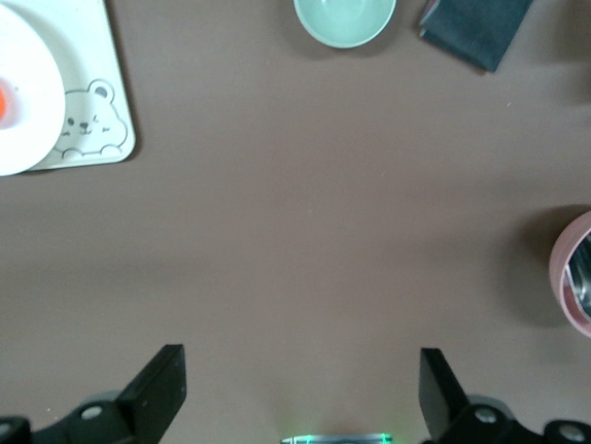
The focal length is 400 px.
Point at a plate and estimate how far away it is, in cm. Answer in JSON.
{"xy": [31, 78], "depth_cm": 53.3}
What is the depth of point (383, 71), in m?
0.53
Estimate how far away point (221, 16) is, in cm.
51.5
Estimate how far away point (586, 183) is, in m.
0.57
